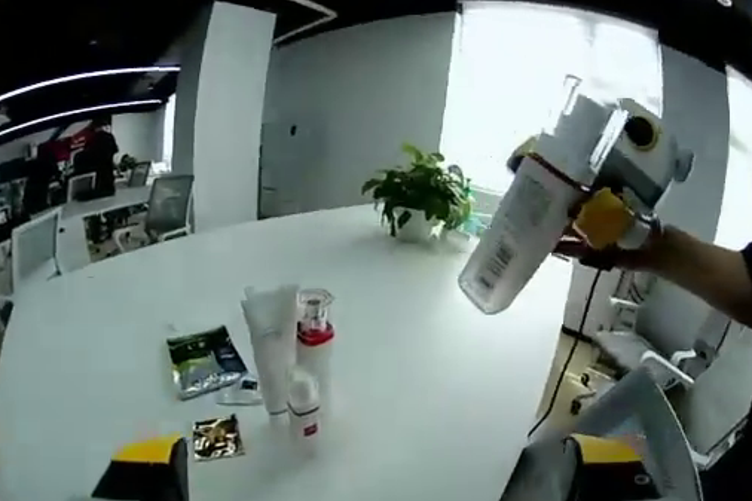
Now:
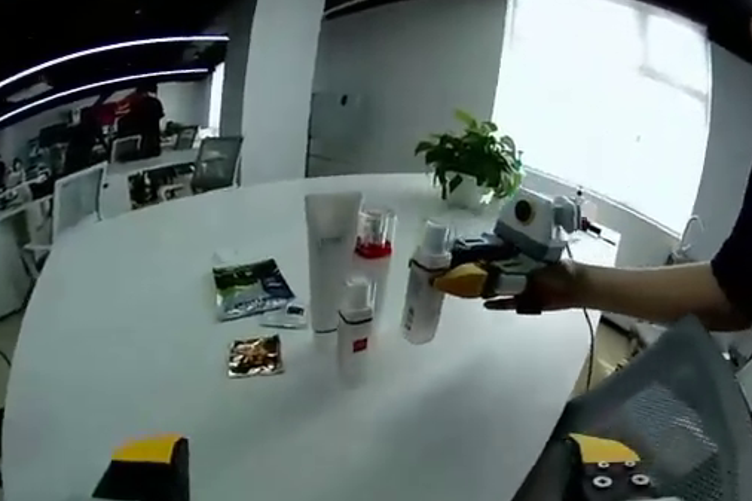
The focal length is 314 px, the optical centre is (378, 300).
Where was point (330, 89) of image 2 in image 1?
[280, 120]
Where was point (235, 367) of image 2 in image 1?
[199, 450]
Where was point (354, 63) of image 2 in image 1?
[303, 91]
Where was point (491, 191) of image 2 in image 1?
[440, 222]
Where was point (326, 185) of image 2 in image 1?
[277, 231]
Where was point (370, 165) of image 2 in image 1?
[322, 195]
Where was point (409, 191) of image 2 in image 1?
[357, 233]
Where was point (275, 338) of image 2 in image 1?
[233, 417]
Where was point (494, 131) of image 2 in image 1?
[440, 161]
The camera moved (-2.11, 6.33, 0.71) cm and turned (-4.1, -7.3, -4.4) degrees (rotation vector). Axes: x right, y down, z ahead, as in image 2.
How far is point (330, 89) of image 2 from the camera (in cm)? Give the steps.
Same point in image 1: (280, 120)
Lens distortion: too large to triangulate
Estimated depth ≈ 315.3 cm
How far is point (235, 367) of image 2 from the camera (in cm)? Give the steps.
Same point in image 1: (199, 450)
Lens distortion: too large to triangulate
Estimated depth ≈ 32.3 cm
